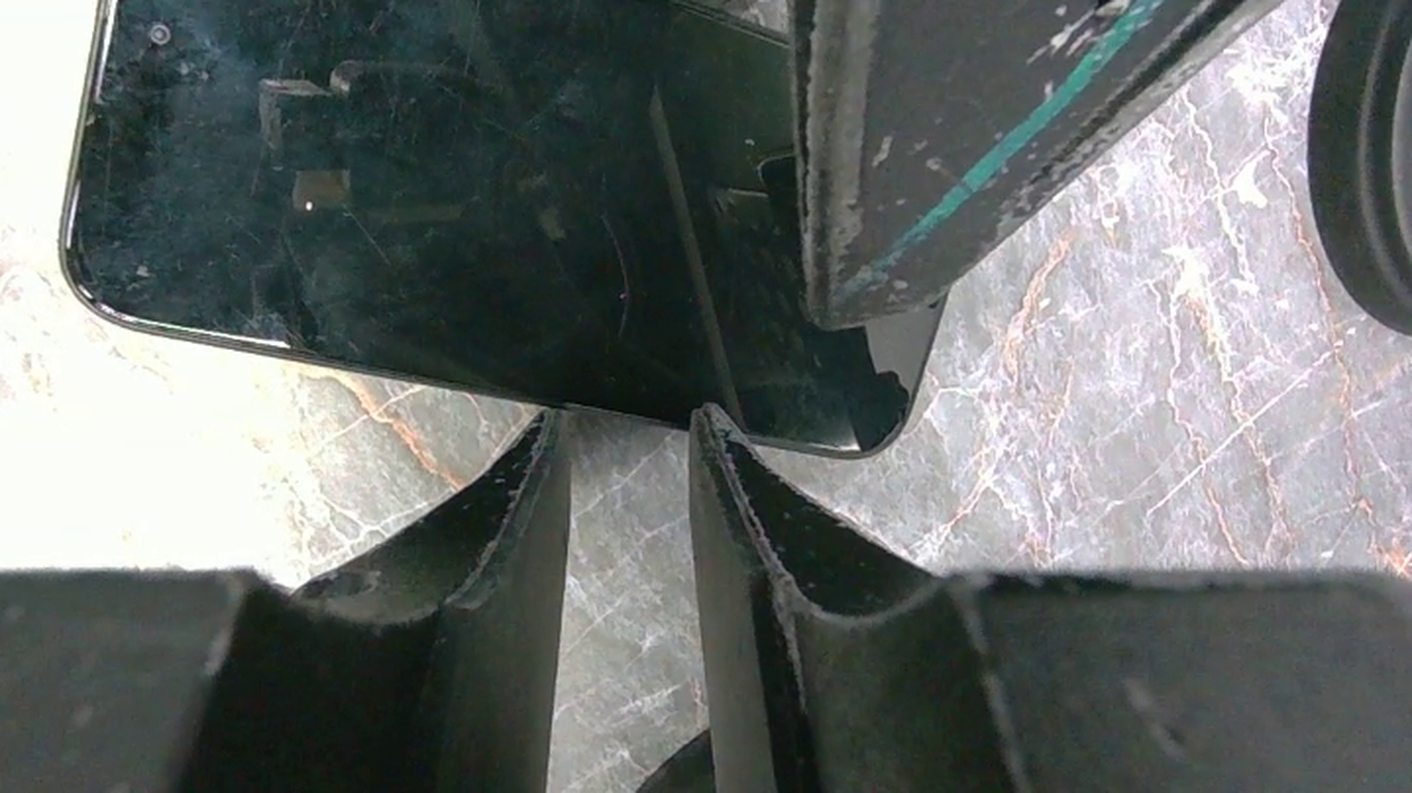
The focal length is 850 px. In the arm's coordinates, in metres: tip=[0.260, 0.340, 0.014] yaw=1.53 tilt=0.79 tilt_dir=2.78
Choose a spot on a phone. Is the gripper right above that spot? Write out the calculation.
Phone: at (436, 169)
Where the gripper would land: (629, 420)
Offset right in the picture ~ -0.032 m
Offset up in the picture ~ 0.044 m
Picture right, in the arm's axes = (cos(yaw), sin(yaw)) = (cos(1.53), sin(1.53)) = (0.041, 0.999)
Picture up, in the arm's axes = (-sin(yaw), cos(yaw)) = (-0.999, 0.041)
Move = offset right * picture right + offset up * picture up = -0.032 * (0.041, 0.999) + 0.044 * (-0.999, 0.041) = (-0.045, -0.030) m
New position = tip + move = (0.260, 0.340) + (-0.045, -0.030) = (0.215, 0.310) m
Length of the move = sqrt((-0.045)**2 + (-0.030)**2) = 0.054 m
Lined up (within 0.02 m)? 0.054 >= 0.02, so no
